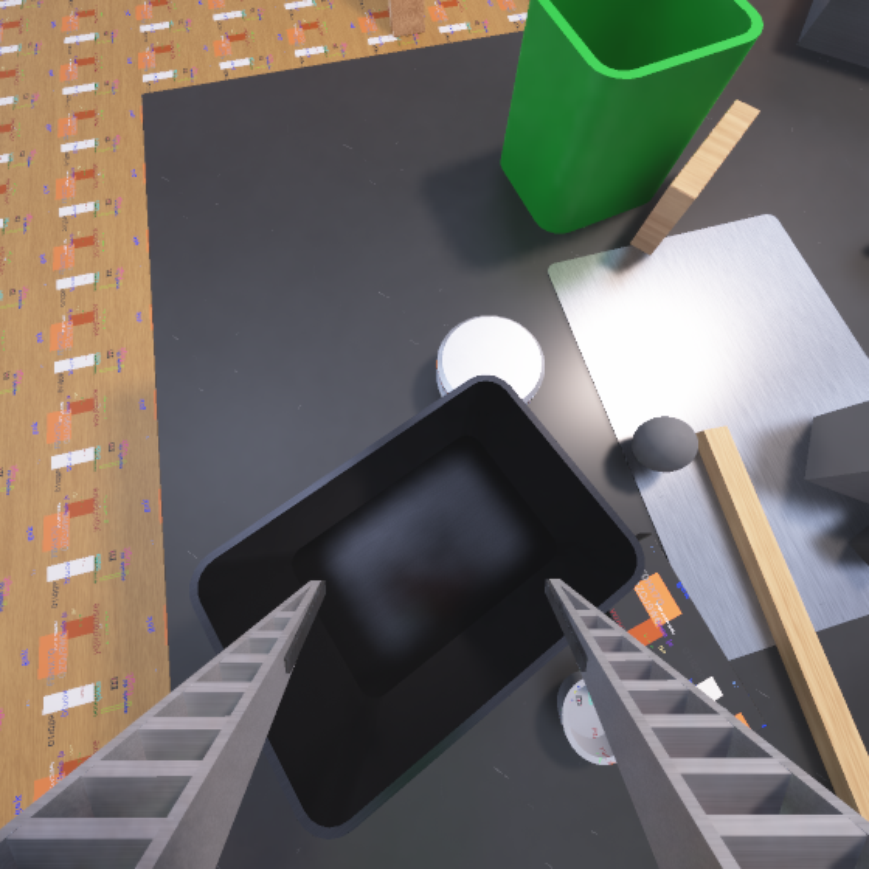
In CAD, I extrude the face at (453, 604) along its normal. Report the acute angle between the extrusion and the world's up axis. 0 degrees.
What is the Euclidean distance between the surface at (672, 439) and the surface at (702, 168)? 23.1 centimetres.
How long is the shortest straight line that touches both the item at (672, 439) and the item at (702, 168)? 17.3 centimetres.
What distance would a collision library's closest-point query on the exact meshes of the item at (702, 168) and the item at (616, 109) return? 1.0 centimetres.
